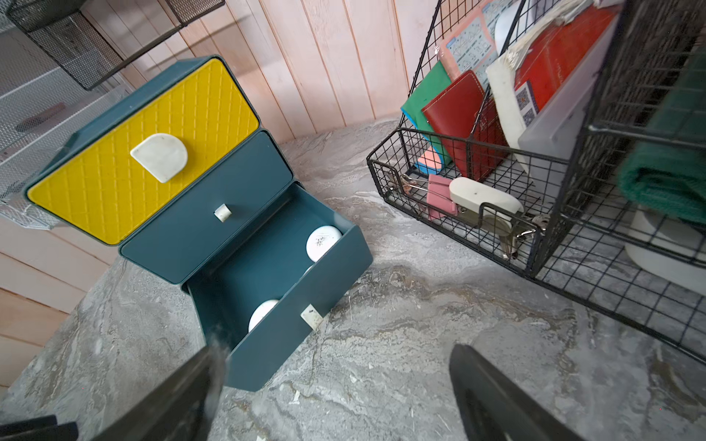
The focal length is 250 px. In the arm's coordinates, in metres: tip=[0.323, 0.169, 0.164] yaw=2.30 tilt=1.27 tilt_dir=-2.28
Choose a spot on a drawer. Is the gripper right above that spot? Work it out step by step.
Drawer: pixel (256, 271)
Where the gripper would land: (417, 421)
Offset right in the image ~ -0.195 m
Offset up in the image ~ 0.170 m
Image right, in the arm's axes = (cos(yaw), sin(yaw)) = (cos(2.30), sin(2.30)) = (-0.666, 0.746)
Image up, in the arm's axes = (-sin(yaw), cos(yaw)) = (-0.746, -0.666)
Move = offset right * image right + offset up * image up = -0.195 * (-0.666, 0.746) + 0.170 * (-0.746, -0.666) = (0.003, -0.259) m
Goal = tip + move = (0.323, 0.169) + (0.003, -0.259) = (0.326, -0.090) m
Distance to move = sqrt(0.003**2 + (-0.259)**2) = 0.259 m
Lined up (within 0.02 m)? 0.259 >= 0.02, so no
